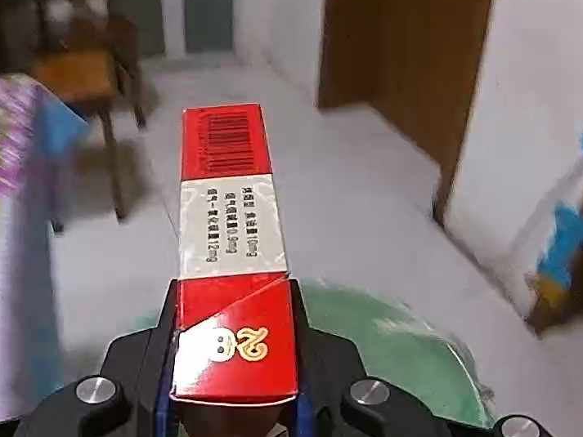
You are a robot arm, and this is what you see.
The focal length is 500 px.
In this image, the depth of the red carton at column 235, row 357 is roughly 91 millimeters.
Width-wise, the red carton at column 235, row 357 comes in at 23 millimeters.
